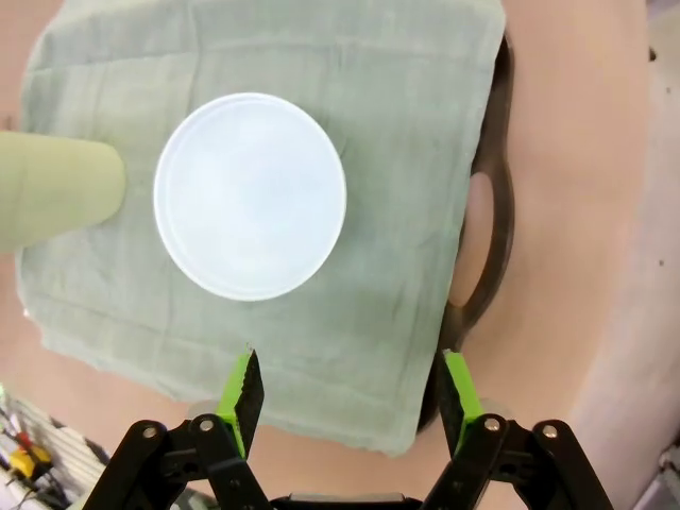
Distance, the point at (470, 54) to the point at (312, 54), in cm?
About 9.7 cm.
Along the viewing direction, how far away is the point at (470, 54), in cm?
About 19.6 cm.
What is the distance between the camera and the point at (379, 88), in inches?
About 8.6 in.
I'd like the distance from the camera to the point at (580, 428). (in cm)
About 117.2 cm.
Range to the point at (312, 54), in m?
About 0.219 m.
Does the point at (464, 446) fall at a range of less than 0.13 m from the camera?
Yep.
